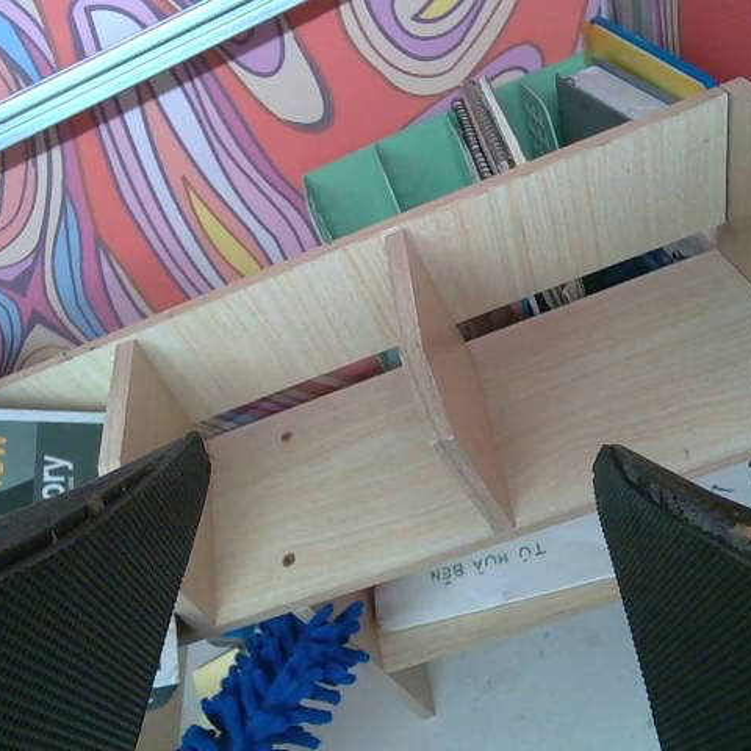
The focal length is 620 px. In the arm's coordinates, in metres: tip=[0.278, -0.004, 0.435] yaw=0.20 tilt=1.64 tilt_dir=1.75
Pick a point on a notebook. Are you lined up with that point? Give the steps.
Notebook: at (556, 559)
Spot straight below the gripper: (544, 691)
Error right in the image ≈ 0.003 m
Error up in the image ≈ 0.118 m
Image right, in the arm's axes = (cos(yaw), sin(yaw)) = (cos(0.20), sin(0.20)) = (0.980, 0.199)
Image up, in the arm's axes = (-sin(yaw), cos(yaw)) = (-0.199, 0.980)
Move = error right × image right + error up × image up = 0.003 × (0.980, 0.199) + 0.118 × (-0.199, 0.980) = (-0.021, 0.116) m
New position = tip + move = (0.278, -0.004) + (-0.021, 0.116) = (0.257, 0.112) m
Distance to move = √((-0.021)² + 0.116²) = 0.118 m
Lined up (within 0.02 m)? 0.118 ≥ 0.02, so no
